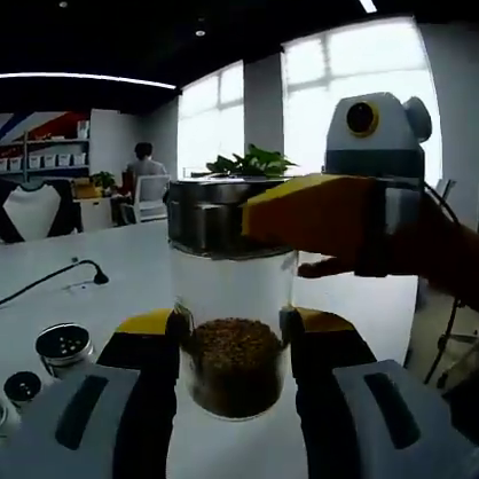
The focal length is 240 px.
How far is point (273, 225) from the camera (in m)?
0.06
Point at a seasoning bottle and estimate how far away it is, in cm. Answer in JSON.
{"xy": [233, 281], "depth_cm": 7.8}
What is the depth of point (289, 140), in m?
2.70
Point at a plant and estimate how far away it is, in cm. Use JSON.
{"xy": [260, 162], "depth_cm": 96.0}
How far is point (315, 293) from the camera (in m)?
0.46
